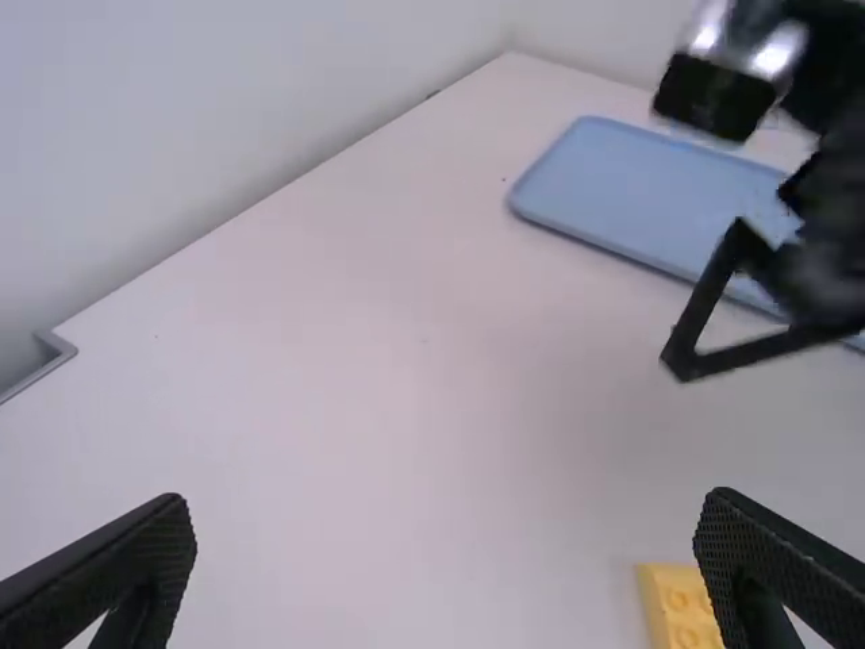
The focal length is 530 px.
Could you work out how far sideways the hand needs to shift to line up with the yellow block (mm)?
right 110 millimetres

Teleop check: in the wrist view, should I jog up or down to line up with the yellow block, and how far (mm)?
down 152 millimetres

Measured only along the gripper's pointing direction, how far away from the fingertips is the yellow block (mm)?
about 94 millimetres

